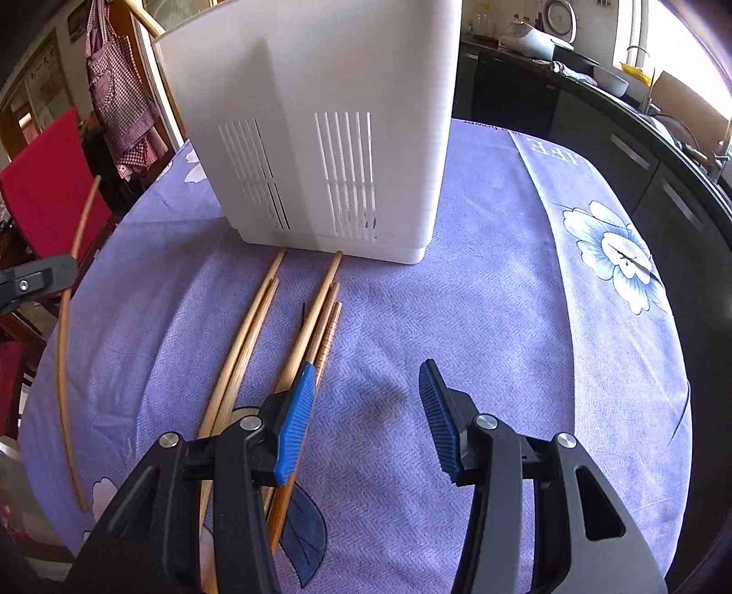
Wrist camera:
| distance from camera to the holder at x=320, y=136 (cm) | 10.4 |
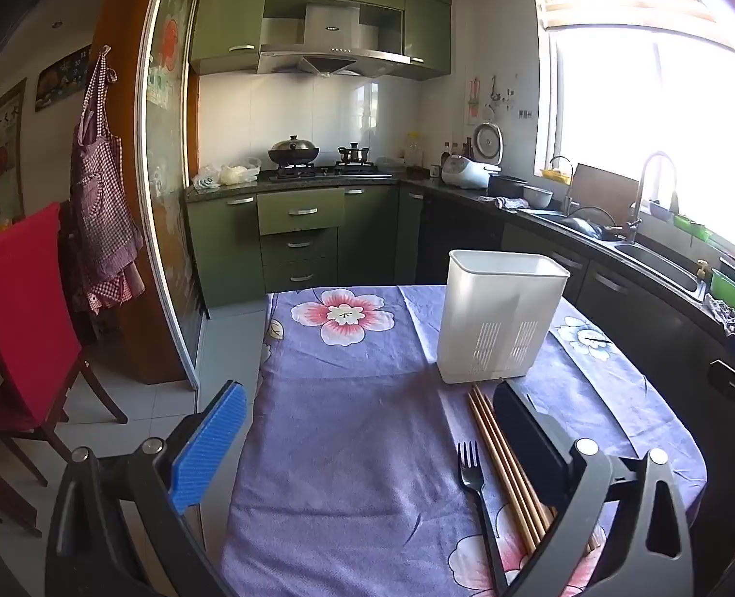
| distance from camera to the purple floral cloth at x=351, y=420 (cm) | 30.4 |
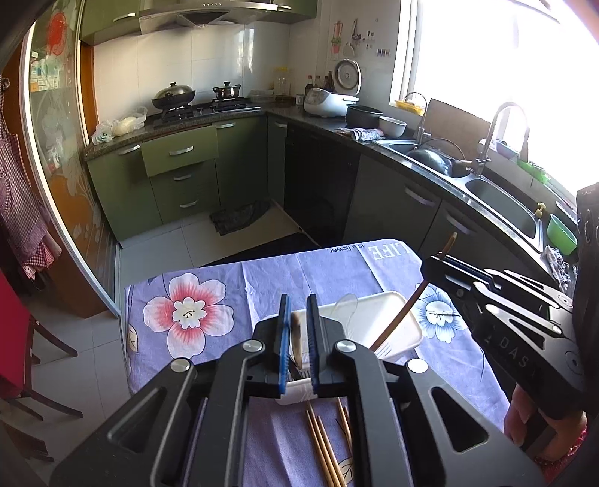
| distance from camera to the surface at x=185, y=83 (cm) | 133.6 |
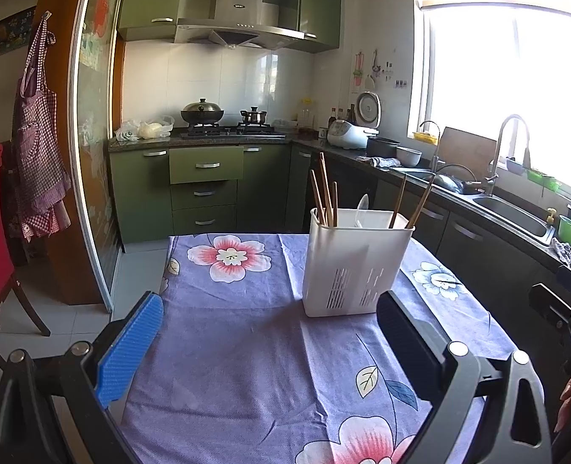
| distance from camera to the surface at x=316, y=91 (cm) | 216.2 |
